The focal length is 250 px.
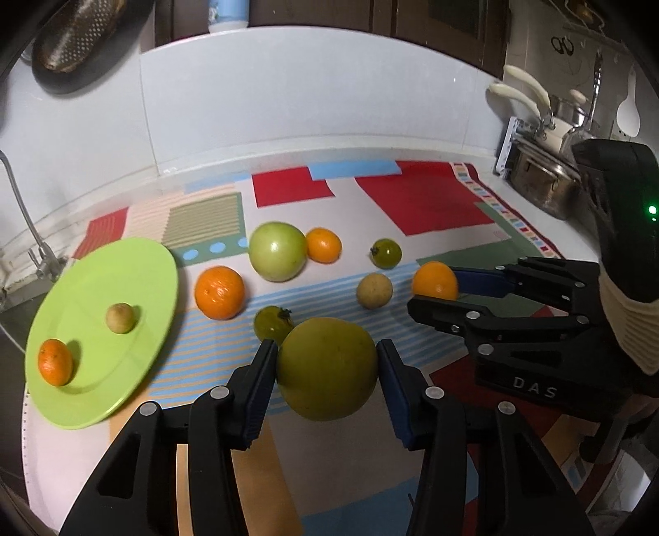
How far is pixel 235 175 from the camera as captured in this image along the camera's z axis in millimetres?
343

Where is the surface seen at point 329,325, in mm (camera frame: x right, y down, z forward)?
(1, 19, 108)

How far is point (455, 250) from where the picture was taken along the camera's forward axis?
0.265 meters

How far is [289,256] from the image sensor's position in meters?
0.197

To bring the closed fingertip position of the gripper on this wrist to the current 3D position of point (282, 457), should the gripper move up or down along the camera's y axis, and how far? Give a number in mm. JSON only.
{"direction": "down", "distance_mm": 70}

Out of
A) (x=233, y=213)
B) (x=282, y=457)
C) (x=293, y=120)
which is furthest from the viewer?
(x=293, y=120)

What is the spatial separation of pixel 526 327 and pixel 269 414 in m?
0.152

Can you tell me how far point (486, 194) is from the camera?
0.390 m

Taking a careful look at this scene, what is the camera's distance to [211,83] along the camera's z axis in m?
0.245

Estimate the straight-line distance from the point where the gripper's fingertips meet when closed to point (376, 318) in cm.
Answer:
7.9

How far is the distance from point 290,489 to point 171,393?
102 millimetres

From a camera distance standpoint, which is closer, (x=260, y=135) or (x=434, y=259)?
(x=434, y=259)

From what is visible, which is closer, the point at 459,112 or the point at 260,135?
the point at 260,135

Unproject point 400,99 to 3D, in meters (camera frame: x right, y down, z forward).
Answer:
(0.128, -0.314, 0.344)

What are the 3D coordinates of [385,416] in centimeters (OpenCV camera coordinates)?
(3.8, 8.7, 14.3)

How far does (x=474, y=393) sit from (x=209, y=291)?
20.8 centimetres

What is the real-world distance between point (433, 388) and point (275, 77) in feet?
1.296

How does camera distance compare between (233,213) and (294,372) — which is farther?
(233,213)

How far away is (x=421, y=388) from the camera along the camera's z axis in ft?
0.260

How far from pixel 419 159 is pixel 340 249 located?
0.324 meters

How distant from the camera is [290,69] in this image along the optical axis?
0.878ft

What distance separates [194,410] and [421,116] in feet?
1.691

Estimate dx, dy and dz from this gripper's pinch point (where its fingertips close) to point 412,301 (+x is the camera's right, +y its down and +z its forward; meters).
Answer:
(0.054, -0.021, 0.023)

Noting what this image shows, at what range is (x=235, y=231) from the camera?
27.1 cm

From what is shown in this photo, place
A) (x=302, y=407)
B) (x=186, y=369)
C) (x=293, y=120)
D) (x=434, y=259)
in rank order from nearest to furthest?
(x=302, y=407) < (x=186, y=369) < (x=434, y=259) < (x=293, y=120)

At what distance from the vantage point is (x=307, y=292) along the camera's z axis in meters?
0.214

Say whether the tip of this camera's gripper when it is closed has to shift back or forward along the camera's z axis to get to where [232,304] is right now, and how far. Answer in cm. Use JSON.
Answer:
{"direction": "forward", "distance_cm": 4.6}
